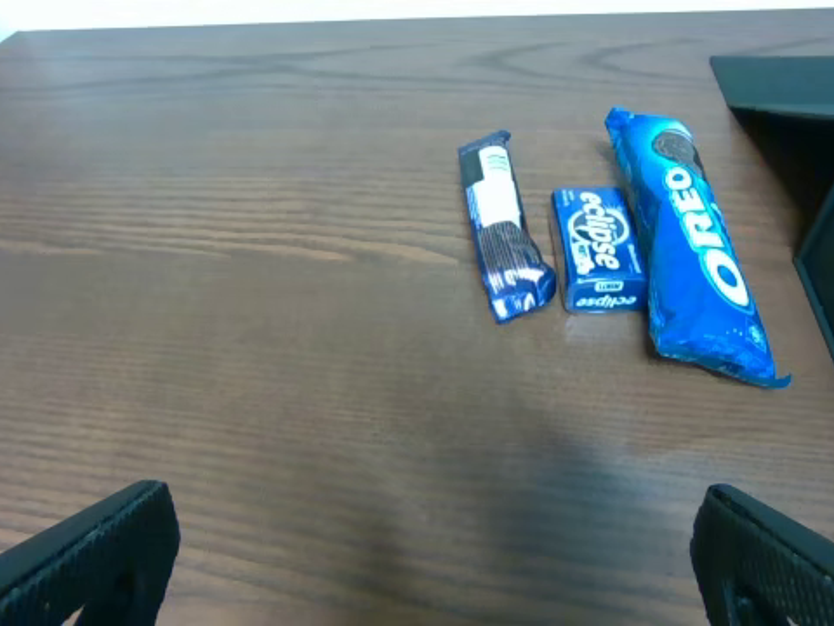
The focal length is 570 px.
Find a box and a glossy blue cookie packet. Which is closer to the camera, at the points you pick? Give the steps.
Box: at (602, 272), depth ≈ 27.1 cm
Glossy blue cookie packet: at (706, 320), depth ≈ 23.3 cm
Compare the depths: 23.3 < 27.1
Closer to the camera: glossy blue cookie packet
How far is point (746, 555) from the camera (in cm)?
8.0
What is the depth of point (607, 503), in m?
0.221
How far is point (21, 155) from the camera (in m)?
0.432
